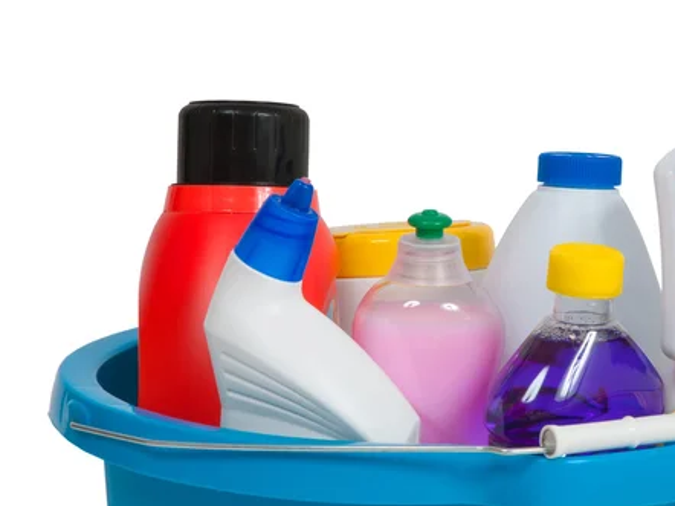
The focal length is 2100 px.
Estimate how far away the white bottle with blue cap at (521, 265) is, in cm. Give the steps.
Edge pixels: (542, 153), (667, 384)
Physical span ~ 13.3 cm
Apparent span = sqrt((667 - 542)**2 + (384 - 153)**2) = 263 px
Depth = focal length * physical span / apparent span = 2100 * 13.3 / 263 = 106.2 cm
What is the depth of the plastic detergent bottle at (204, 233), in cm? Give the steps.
Edge pixels: (263, 100), (216, 426)
Physical span ~ 16.5 cm
Apparent span = sqrt((263 - 216)**2 + (426 - 100)**2) = 329 px
Depth = focal length * physical span / apparent span = 2100 * 16.5 / 329 = 105.3 cm
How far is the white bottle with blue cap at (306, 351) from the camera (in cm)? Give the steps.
Edge pixels: (295, 180), (417, 444)
Physical span ~ 13.5 cm
Apparent span = sqrt((417 - 295)**2 + (444 - 180)**2) = 291 px
Depth = focal length * physical span / apparent span = 2100 * 13.5 / 291 = 97.4 cm
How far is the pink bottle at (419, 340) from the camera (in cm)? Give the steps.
Edge pixels: (394, 260), (485, 443)
Physical span ~ 10.1 cm
Apparent span = sqrt((485 - 394)**2 + (443 - 260)**2) = 204 px
Depth = focal length * physical span / apparent span = 2100 * 10.1 / 204 = 104.0 cm
